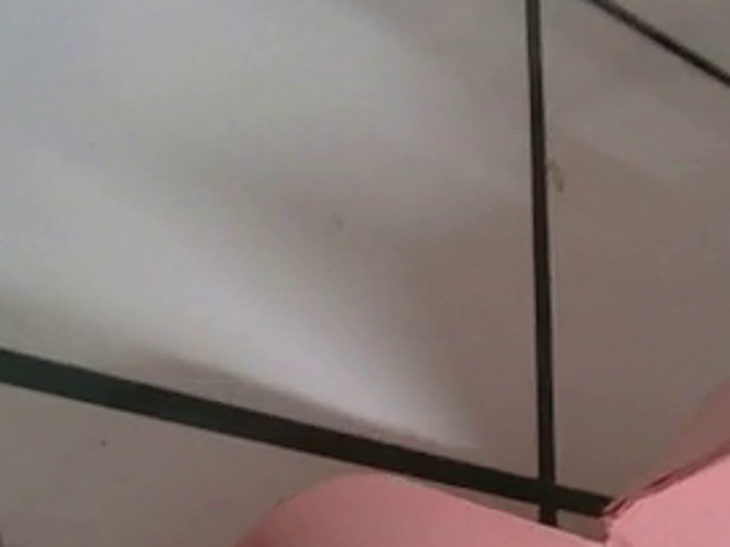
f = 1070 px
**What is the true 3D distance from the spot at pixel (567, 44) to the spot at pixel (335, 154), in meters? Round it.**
about 0.07 metres

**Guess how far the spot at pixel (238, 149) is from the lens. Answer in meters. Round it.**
about 0.14 metres

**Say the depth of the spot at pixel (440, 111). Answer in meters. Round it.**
about 0.17 metres

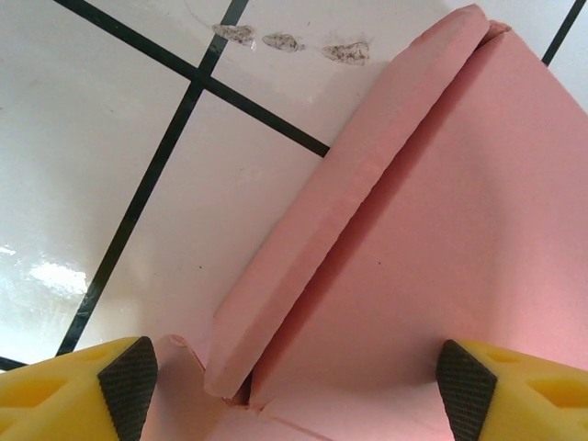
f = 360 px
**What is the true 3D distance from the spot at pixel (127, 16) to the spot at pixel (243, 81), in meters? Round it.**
about 0.03 metres

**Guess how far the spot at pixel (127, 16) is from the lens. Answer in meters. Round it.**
about 0.09 metres

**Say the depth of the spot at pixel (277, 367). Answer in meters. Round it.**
about 0.08 metres

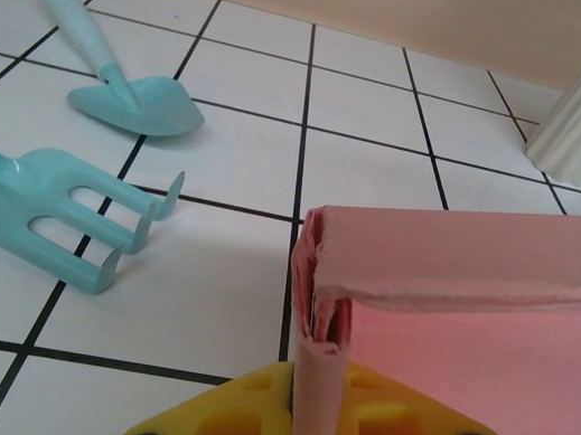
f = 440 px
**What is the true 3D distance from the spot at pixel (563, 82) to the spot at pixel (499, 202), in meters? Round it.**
about 0.31 metres

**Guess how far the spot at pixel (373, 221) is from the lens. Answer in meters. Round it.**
about 0.07 metres

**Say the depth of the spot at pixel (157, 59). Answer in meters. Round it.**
about 0.34 metres

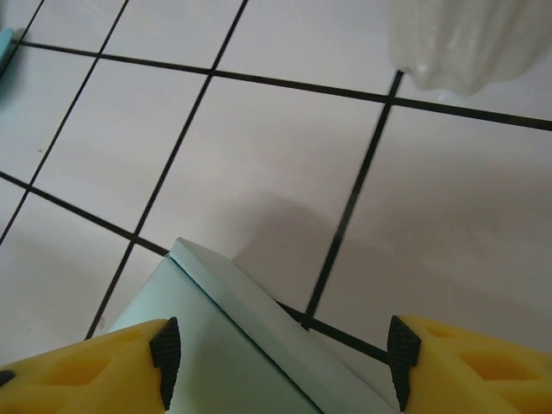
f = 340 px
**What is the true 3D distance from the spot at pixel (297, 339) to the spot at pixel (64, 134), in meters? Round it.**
about 0.20 metres

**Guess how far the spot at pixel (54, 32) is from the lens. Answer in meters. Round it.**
about 0.26 metres

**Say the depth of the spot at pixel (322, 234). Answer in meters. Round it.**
about 0.14 metres

